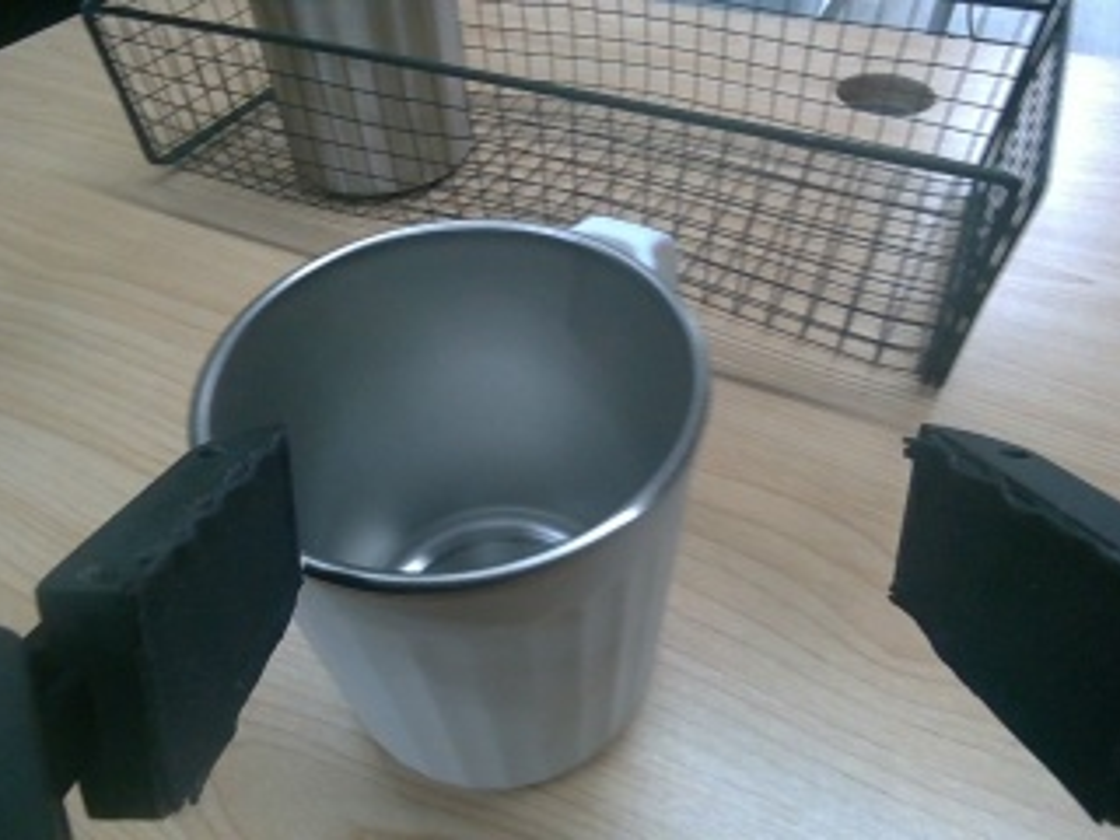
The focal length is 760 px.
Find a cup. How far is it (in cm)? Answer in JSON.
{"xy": [474, 358], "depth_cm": 17.5}
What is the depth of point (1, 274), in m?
0.332
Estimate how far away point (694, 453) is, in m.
0.117
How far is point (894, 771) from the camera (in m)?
0.177
